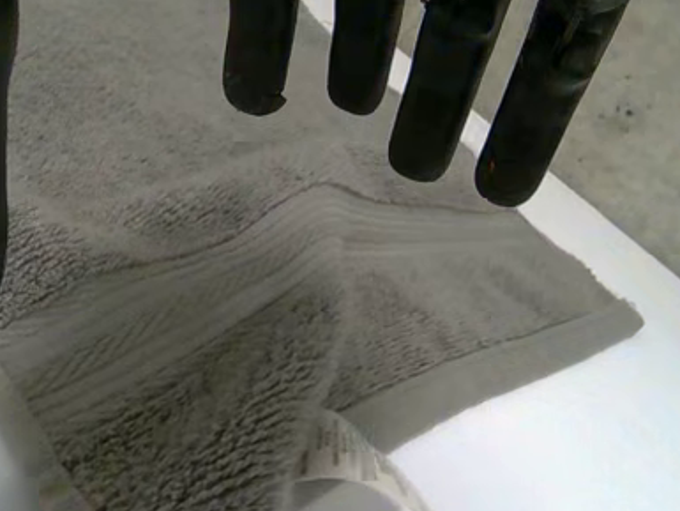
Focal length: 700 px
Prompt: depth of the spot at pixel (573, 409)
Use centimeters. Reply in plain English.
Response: Somewhere near 41.2 centimeters.

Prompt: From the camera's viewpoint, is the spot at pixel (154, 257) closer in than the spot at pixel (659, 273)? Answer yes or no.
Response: yes

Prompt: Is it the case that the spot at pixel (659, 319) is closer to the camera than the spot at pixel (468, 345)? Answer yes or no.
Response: no

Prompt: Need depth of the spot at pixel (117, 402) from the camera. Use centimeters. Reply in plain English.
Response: It's about 26.7 centimeters away.

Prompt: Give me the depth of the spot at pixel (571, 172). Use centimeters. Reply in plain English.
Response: That's 64.6 centimeters.

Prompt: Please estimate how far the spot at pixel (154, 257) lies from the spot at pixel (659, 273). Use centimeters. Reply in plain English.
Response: My estimate is 44.6 centimeters.

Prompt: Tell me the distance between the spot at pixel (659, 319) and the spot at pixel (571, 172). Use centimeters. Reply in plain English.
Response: Roughly 16.3 centimeters in a straight line.

